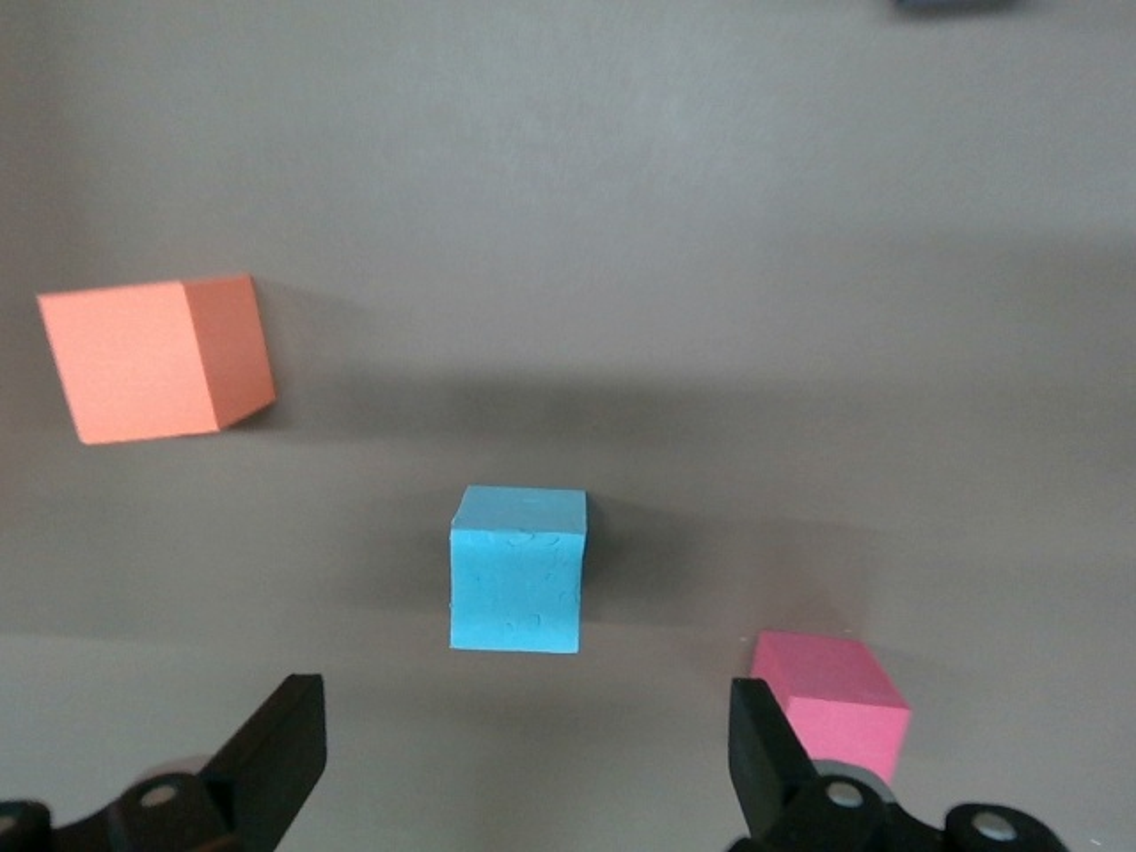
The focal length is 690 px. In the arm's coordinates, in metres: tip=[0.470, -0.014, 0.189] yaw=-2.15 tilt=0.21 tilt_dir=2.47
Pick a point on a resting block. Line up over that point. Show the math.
Resting block: at (515, 536)
Going straight down, the gripper lands at: (559, 445)
Offset right in the picture ~ -0.017 m
Offset up in the picture ~ -0.023 m
Picture right, in the arm's axes = (cos(yaw), sin(yaw)) = (cos(-2.15), sin(-2.15)) = (-0.547, -0.837)
Picture up, in the arm's axes = (-sin(yaw), cos(yaw)) = (0.837, -0.547)
Move = offset right * picture right + offset up * picture up = -0.017 * (-0.547, -0.837) + (-0.023) * (0.837, -0.547) = (-0.010, 0.027) m
Goal = tip + move = (0.470, -0.014) + (-0.010, 0.027) = (0.460, 0.013) m
Distance to move = sqrt((-0.010)**2 + 0.027**2) = 0.029 m
Lined up to begin with (within 0.02 m)? 0.029 >= 0.02, so no
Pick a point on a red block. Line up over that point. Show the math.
Red block: at (845, 710)
Going straight down, the gripper lands at: (559, 445)
Offset right in the picture ~ 0.135 m
Offset up in the picture ~ -0.115 m
Picture right, in the arm's axes = (cos(yaw), sin(yaw)) = (cos(-2.15), sin(-2.15)) = (-0.547, -0.837)
Picture up, in the arm's axes = (-sin(yaw), cos(yaw)) = (0.837, -0.547)
Move = offset right * picture right + offset up * picture up = 0.135 * (-0.547, -0.837) + (-0.115) * (0.837, -0.547) = (-0.170, -0.050) m
Goal = tip + move = (0.470, -0.014) + (-0.170, -0.050) = (0.300, -0.064) m
Distance to move = sqrt((-0.170)**2 + (-0.050)**2) = 0.177 m
Lined up to begin with (within 0.02 m)? 0.177 >= 0.02, so no
